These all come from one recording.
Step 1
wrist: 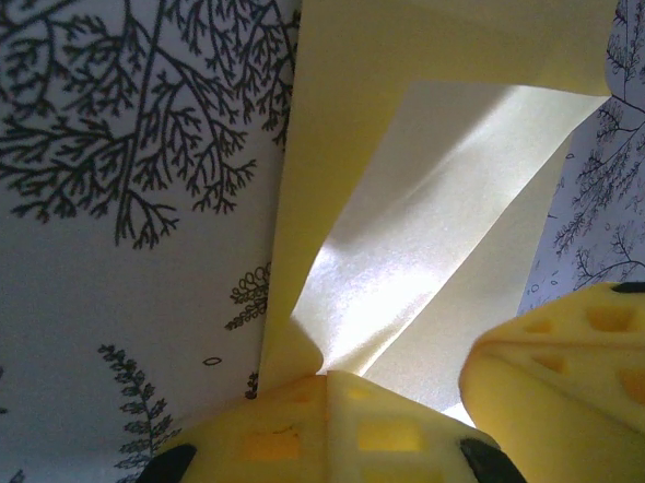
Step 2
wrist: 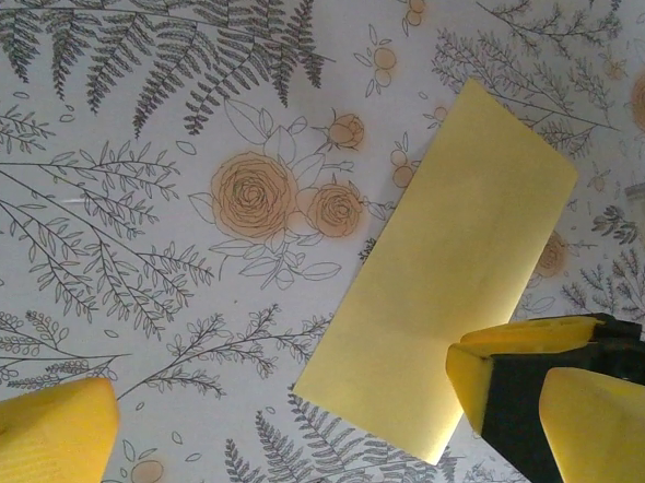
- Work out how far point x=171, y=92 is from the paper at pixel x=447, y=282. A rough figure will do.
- 170 mm
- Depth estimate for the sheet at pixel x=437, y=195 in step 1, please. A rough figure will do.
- 95 mm
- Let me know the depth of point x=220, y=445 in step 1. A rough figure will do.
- 64 mm
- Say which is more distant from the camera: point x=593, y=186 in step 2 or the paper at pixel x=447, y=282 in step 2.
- point x=593, y=186 in step 2
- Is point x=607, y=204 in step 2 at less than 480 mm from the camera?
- yep
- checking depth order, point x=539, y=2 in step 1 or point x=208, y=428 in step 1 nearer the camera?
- point x=208, y=428 in step 1
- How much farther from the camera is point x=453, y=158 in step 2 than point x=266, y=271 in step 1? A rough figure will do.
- 162 mm
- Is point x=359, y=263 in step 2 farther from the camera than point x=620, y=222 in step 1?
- yep
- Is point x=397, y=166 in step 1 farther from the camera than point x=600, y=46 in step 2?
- nope
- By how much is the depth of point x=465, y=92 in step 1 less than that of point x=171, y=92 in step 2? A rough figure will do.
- 91 mm
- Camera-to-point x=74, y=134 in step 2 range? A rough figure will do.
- 168 mm
